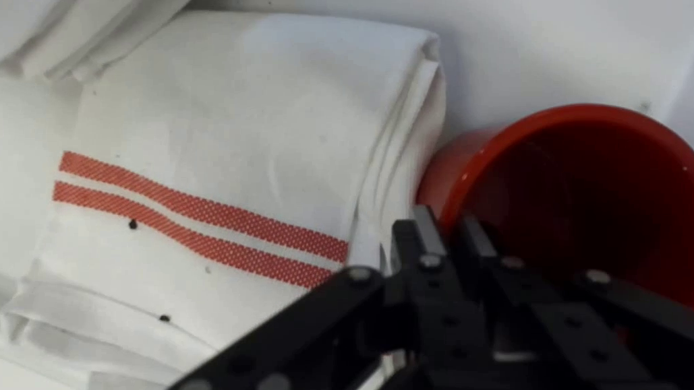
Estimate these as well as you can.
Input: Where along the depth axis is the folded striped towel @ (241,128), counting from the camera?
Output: 0.208 m
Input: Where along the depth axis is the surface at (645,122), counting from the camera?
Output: 0.160 m
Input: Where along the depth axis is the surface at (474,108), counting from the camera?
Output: 0.228 m
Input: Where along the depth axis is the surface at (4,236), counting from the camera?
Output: 0.232 m
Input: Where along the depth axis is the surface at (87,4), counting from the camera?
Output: 0.175 m
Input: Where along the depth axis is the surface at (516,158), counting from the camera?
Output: 0.226 m
